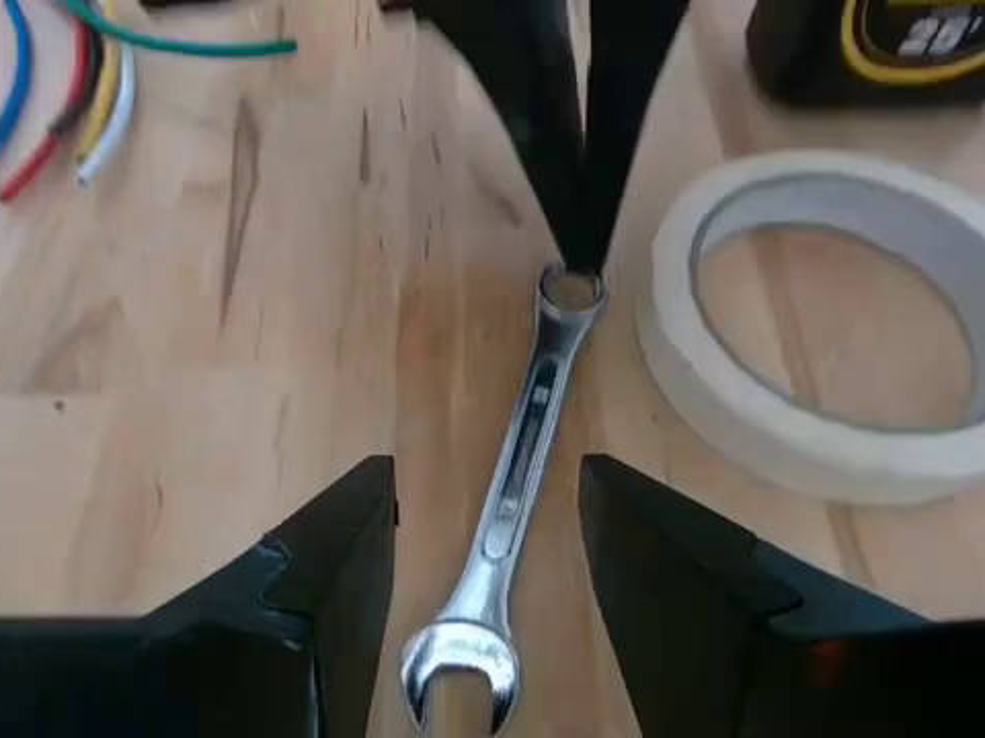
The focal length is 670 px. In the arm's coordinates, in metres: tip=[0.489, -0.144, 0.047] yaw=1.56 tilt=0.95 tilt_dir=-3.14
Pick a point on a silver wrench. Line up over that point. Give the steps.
Silver wrench: pixel (522, 443)
Going straight down, the gripper lands at: (484, 574)
Error right in the image: about 0.010 m
Error up in the image: about 0.031 m
Image right, in the arm's axes = (cos(yaw), sin(yaw)) = (cos(1.56), sin(1.56)) = (0.011, 1.000)
Image up, in the arm's axes = (-sin(yaw), cos(yaw)) = (-1.000, 0.011)
Move = error right * image right + error up * image up = 0.010 * (0.011, 1.000) + 0.031 * (-1.000, 0.011) = (-0.031, 0.010) m
Target = tip + move = (0.489, -0.144) + (-0.031, 0.010) = (0.458, -0.134) m
Distance to move = sqrt((-0.031)^2 + 0.010^2) = 0.033 m
Lined up before the move (within 0.02 m)? 0.033 >= 0.02, so no
